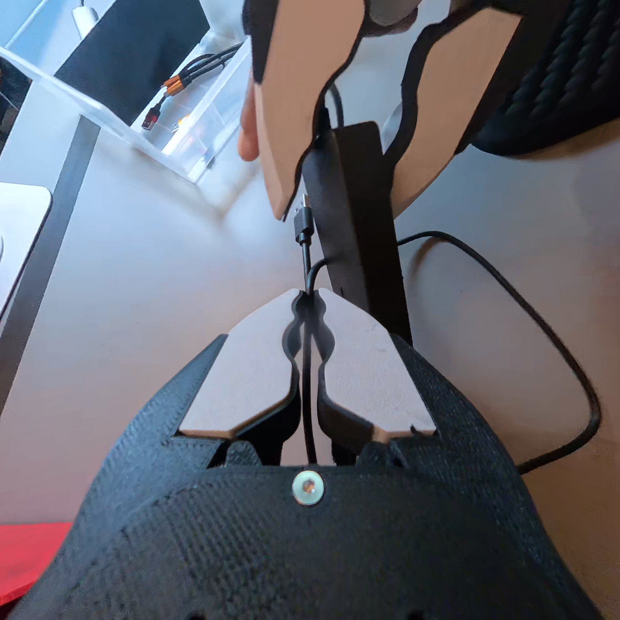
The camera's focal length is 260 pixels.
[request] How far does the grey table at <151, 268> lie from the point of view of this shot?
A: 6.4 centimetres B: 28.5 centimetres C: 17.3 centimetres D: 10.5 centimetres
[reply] B
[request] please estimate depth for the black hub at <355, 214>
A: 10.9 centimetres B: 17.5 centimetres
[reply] A
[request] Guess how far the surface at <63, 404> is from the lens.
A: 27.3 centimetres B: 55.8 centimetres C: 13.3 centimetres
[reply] A
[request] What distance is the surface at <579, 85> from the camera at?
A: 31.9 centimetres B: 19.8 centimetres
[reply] B
